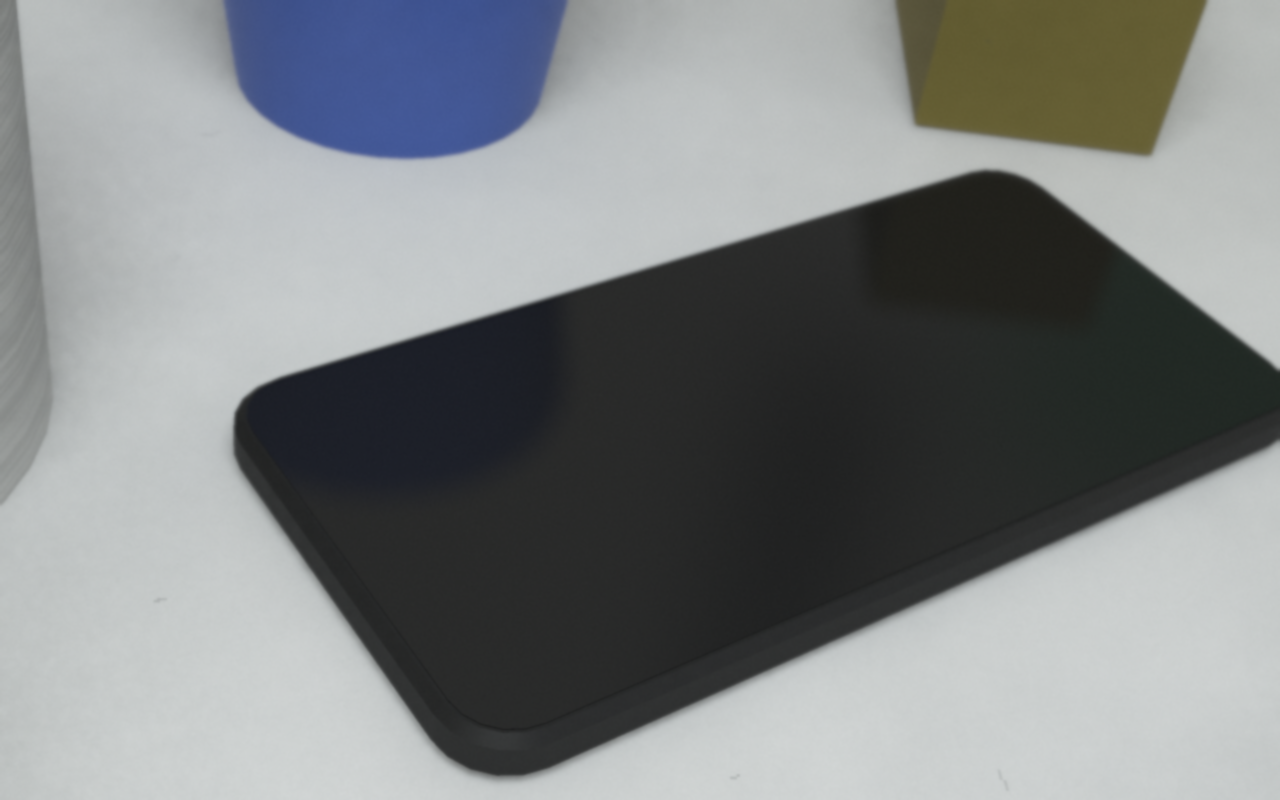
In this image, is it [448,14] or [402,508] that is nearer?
[402,508]

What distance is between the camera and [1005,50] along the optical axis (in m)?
0.359

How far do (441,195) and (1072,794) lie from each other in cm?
15.3

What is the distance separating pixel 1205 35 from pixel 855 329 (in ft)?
0.533

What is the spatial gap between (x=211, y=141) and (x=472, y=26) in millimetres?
53

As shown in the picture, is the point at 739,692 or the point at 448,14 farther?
the point at 448,14

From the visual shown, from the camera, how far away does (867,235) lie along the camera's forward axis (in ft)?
1.065

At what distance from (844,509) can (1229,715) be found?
60mm

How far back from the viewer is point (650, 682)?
24.0cm

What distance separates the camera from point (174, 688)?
240 millimetres

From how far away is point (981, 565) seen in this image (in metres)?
0.271

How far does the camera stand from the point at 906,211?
0.332m

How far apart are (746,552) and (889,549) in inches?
0.82

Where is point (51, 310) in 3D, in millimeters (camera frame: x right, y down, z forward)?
(-92, -14, 293)

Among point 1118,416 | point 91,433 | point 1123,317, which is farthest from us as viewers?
point 1123,317

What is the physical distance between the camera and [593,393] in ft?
0.927

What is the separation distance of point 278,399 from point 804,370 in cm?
8.1

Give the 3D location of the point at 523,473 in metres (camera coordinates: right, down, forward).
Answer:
(-0.017, 0.010, 0.267)

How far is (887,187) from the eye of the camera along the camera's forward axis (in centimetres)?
35.3

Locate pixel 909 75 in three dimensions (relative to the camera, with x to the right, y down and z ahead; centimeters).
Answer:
(5.5, -6.6, 38.1)

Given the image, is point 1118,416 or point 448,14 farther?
point 448,14

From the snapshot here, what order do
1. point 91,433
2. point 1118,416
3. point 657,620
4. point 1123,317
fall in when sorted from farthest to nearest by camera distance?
1. point 1123,317
2. point 1118,416
3. point 91,433
4. point 657,620

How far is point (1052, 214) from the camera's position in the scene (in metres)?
0.338
